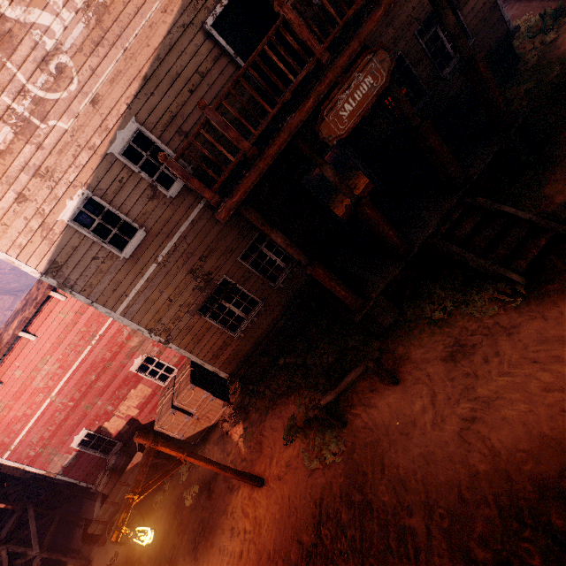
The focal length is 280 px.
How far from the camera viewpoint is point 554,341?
431cm

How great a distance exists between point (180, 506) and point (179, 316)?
20.8ft

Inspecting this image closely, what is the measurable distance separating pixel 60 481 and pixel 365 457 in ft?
67.1

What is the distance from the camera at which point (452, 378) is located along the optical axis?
5121mm

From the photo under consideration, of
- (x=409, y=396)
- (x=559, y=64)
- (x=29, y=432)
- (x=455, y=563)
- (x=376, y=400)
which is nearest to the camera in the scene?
(x=455, y=563)

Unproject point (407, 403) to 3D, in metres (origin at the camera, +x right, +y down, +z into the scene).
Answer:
(2.40, 2.33, 5.47)

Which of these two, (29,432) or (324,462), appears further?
(29,432)

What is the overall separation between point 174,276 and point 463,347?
278 inches

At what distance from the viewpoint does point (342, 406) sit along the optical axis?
21.6 ft

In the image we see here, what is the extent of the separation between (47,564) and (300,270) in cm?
1898

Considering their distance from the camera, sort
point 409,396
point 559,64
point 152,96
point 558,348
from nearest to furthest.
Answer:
1. point 558,348
2. point 409,396
3. point 152,96
4. point 559,64

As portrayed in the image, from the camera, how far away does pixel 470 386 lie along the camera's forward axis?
190 inches

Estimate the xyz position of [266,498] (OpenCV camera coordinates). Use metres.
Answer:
(-0.39, 5.12, 6.73)

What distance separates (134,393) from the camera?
11.5 m

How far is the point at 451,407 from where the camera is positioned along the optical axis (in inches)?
191

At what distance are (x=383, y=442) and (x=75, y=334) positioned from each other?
1074cm

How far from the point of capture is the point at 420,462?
4723 mm

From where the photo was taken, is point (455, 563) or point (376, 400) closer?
point (455, 563)

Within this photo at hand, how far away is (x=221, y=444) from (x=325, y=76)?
1036 centimetres

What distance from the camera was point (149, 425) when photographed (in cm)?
1213

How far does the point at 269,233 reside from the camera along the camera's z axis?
555cm

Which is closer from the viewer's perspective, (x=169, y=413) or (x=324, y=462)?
(x=324, y=462)

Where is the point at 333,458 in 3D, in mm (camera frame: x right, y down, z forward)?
(1070, 3693, 5953)
